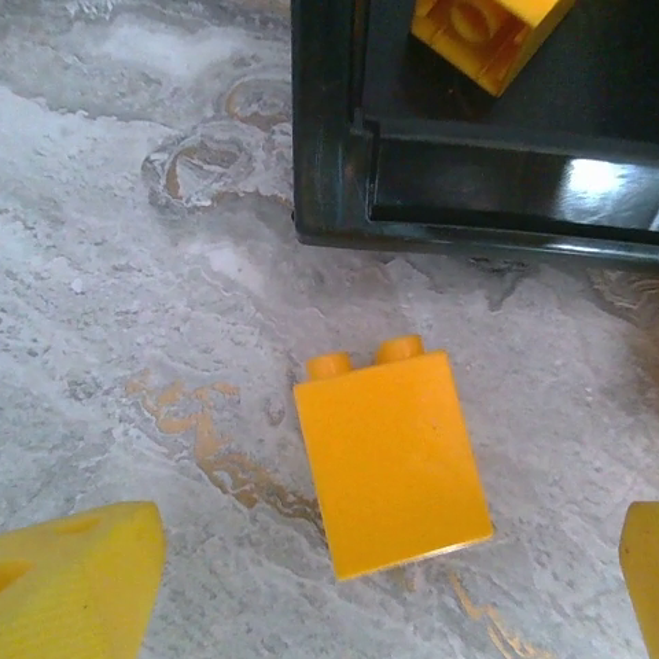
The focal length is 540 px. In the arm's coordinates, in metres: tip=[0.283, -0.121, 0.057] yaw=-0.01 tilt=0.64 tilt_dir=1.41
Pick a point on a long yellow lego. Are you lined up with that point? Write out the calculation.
Long yellow lego: at (400, 494)
Going straight down, the gripper lands at: (385, 521)
Error right in the picture: about 0.003 m
Error up in the picture: about 0.005 m
Picture right, in the arm's axes = (cos(yaw), sin(yaw)) = (cos(-0.01), sin(-0.01)) = (1.000, -0.010)
Picture up, in the arm's axes = (-sin(yaw), cos(yaw)) = (0.010, 1.000)
Move = error right * picture right + error up * picture up = 0.003 * (1.000, -0.010) + 0.005 * (0.010, 1.000) = (0.003, 0.005) m
New position = tip + move = (0.283, -0.121) + (0.003, 0.005) = (0.286, -0.116) m
Length of the move = sqrt(0.003^2 + 0.005^2) = 0.006 m
Lined up (within 0.02 m)? 0.006 < 0.02, so yes
